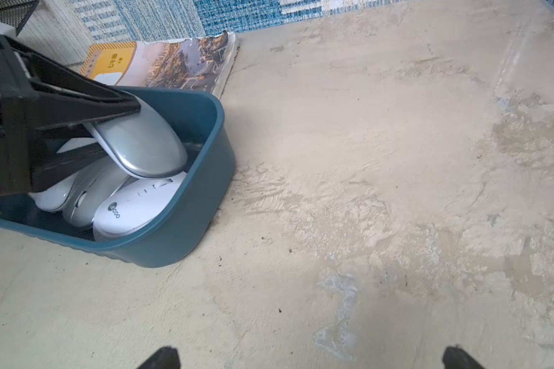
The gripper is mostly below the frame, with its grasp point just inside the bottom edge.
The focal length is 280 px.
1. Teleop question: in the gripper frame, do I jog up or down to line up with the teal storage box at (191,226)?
down
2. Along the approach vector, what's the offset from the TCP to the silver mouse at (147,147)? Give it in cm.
16.7
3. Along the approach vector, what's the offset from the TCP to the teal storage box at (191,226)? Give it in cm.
14.7
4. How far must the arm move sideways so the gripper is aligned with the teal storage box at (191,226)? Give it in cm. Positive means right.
-10.4
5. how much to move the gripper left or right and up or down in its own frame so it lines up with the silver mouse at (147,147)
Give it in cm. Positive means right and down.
-13.7, -2.2
